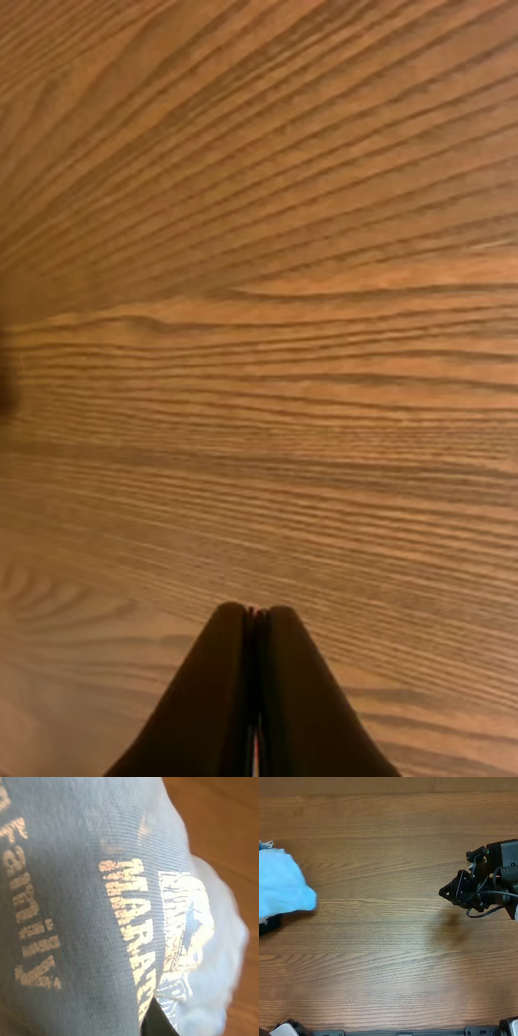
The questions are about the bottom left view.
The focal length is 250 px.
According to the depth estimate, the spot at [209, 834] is 435 millimeters from the camera.
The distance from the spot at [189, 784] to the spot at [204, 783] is 34 millimeters.
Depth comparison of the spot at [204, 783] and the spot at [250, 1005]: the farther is the spot at [204, 783].
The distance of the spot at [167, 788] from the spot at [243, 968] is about 320 millimeters.
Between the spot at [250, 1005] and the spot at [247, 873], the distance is 407 millimeters.
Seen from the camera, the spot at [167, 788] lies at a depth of 430 millimeters.
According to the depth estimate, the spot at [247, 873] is 441 millimeters from the camera.
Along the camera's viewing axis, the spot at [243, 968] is 376 millimeters out.
